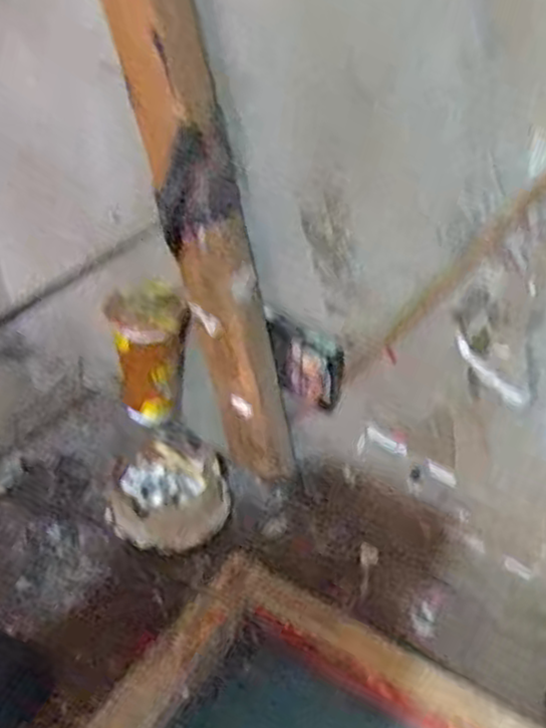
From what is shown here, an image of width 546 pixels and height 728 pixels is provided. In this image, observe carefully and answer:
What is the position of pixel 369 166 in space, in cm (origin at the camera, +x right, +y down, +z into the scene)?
(5.9, -11.8, 50.9)

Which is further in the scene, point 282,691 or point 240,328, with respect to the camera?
point 240,328

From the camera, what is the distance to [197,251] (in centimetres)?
56.5

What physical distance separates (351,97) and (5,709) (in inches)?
17.28

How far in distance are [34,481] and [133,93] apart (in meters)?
0.324

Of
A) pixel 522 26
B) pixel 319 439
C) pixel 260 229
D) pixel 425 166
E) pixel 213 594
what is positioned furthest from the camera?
pixel 319 439

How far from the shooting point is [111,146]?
2.254 ft

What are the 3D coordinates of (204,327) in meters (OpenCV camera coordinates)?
(-0.051, -0.025, 0.606)

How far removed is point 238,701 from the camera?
0.499m

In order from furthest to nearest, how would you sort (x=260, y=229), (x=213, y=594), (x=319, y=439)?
(x=319, y=439)
(x=260, y=229)
(x=213, y=594)

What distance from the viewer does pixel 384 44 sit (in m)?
0.462

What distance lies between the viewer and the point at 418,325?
54.7cm

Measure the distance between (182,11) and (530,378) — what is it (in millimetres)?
297

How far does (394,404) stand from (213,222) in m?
0.185

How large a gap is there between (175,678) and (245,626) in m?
0.059

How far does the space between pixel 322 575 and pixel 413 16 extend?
0.368 meters

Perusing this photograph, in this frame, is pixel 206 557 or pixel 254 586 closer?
pixel 254 586

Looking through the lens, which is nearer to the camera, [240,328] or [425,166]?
[425,166]

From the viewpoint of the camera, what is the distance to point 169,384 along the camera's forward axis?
0.708 m

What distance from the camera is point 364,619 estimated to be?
1.821 ft

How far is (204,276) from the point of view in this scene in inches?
22.83

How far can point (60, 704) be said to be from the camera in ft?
1.668

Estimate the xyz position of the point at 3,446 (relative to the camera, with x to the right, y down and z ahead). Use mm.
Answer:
(-233, 72, 694)
